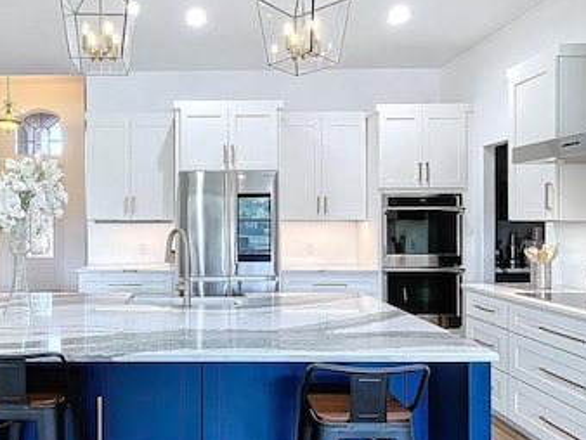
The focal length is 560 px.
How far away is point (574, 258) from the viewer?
3942 millimetres

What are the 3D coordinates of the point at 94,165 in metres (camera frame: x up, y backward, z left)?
(0.52, -5.05, 1.88)

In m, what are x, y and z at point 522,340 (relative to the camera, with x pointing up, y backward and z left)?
(-0.70, -3.49, -1.30)

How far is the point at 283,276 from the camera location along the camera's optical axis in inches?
196

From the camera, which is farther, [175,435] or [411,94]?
[411,94]

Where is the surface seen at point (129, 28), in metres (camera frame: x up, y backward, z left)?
(0.83, -2.33, 0.71)

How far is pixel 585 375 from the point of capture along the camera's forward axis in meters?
2.99

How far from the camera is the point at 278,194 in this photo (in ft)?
16.2

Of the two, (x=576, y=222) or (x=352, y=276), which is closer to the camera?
(x=576, y=222)

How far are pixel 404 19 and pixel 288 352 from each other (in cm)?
330

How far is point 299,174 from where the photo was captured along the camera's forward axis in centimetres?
526

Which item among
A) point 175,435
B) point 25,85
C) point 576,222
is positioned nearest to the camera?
point 175,435

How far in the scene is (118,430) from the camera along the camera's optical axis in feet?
7.18

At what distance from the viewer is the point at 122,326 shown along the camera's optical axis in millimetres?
2150

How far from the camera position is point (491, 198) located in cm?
500

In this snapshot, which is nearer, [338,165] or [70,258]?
[338,165]

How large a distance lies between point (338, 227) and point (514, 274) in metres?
1.58

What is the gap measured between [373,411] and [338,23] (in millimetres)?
1588

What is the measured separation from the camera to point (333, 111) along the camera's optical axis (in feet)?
18.0

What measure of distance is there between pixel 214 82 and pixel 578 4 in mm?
3095

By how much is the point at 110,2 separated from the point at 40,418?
5.34 feet

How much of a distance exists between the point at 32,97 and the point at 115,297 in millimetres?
7580

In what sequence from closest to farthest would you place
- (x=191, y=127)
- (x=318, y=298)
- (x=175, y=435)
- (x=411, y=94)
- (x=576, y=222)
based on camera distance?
(x=175, y=435) < (x=318, y=298) < (x=576, y=222) < (x=191, y=127) < (x=411, y=94)
